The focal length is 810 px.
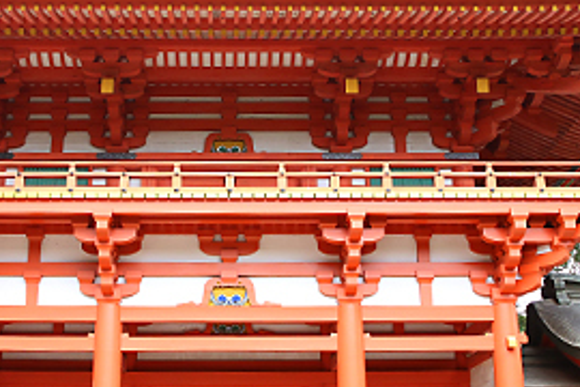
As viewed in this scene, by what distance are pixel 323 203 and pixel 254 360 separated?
3257 millimetres

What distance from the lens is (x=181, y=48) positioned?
34.9 ft

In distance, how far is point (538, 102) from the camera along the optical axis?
11.6 meters

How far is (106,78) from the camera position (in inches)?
418

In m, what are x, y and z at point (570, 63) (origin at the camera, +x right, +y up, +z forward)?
(3.67, 1.70, 11.06)

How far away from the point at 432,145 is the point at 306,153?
1832 millimetres

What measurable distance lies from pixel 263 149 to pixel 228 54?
1601 millimetres

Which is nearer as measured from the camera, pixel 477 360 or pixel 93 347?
pixel 93 347

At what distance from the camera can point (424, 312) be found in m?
10.6

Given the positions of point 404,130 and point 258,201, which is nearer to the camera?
point 258,201

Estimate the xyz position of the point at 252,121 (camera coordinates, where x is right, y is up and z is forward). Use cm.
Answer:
(-56, 105, 1190)

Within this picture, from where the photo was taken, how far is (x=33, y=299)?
1040cm

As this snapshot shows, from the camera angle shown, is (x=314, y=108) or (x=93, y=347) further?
(x=314, y=108)

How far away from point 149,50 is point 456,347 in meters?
5.51

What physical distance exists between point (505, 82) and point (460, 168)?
1.36m

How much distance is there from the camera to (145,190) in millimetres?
9992

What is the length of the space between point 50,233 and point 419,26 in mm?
5434

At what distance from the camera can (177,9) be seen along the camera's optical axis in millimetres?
9786

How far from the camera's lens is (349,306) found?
10496 millimetres

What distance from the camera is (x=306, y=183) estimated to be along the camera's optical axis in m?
11.5

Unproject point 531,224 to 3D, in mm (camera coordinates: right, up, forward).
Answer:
(3131, -414, 10830)
